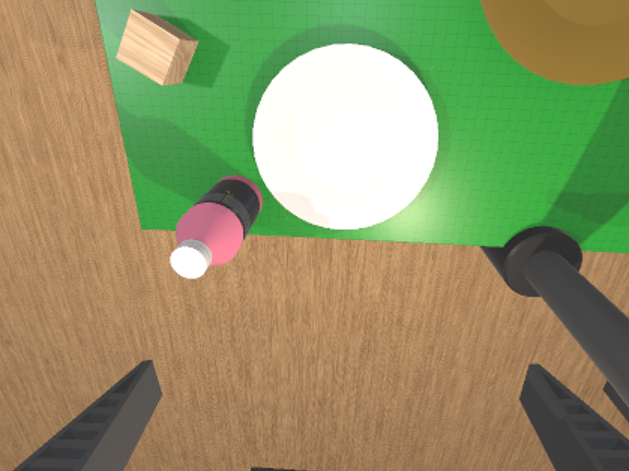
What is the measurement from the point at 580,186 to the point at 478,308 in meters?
1.130

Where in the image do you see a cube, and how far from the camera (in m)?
[156, 48], 0.321 m

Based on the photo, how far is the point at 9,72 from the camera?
3.773 feet

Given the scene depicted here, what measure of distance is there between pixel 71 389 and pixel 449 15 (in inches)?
85.54

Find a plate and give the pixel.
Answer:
(346,137)

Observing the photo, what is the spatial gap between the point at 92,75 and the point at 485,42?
1212 millimetres

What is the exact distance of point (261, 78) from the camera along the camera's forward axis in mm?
367

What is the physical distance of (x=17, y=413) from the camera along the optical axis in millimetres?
1911

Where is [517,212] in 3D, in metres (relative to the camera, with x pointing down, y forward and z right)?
(-0.028, 0.407, 0.238)

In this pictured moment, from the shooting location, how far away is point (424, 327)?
1.468 m

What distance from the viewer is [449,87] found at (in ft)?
1.163

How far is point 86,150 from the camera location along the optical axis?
1.246m

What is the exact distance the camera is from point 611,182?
0.383 meters

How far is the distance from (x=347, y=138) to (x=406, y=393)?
1556mm

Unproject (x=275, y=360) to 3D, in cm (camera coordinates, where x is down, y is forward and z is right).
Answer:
(55.1, 161.4, -16.5)

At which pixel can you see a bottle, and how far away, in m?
(215, 225), 0.319 m

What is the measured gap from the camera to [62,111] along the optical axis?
1192mm
